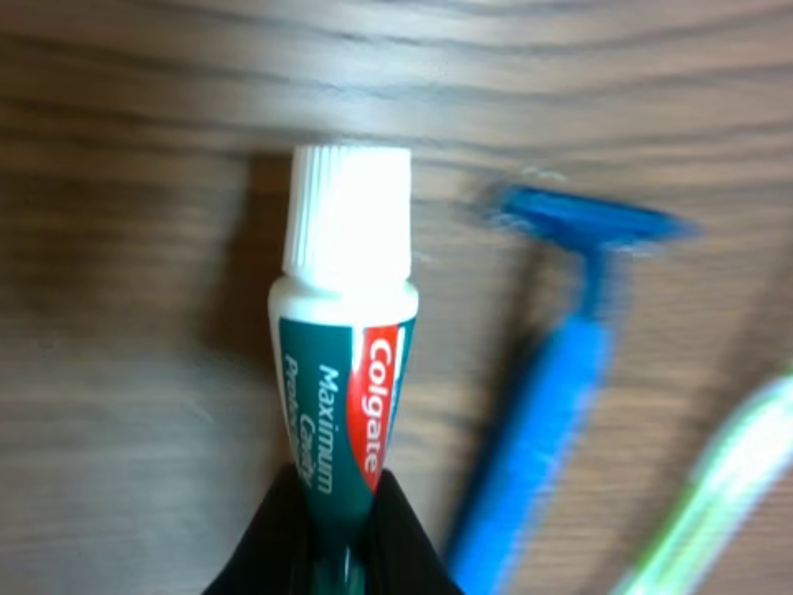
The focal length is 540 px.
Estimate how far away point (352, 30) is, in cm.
9.4
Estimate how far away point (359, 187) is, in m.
0.067
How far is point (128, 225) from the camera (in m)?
0.097
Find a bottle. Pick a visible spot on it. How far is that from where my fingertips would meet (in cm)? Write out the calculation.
Where the fingertips would meet: at (340, 489), depth ≈ 9.5 cm
Bottle: at (344, 296), depth ≈ 6.8 cm
Forward = object depth - fingertip depth = 6.8 - 9.5 = -2.7 cm
Right of the fingertips ≈ 0.1 cm
Down from the fingertips ≈ -3.4 cm
Distance = sqrt(forward^2 + right^2 + down^2) = sqrt((-2.7)^2 + 0.1^2 + (-3.4)^2) = 4.3 cm
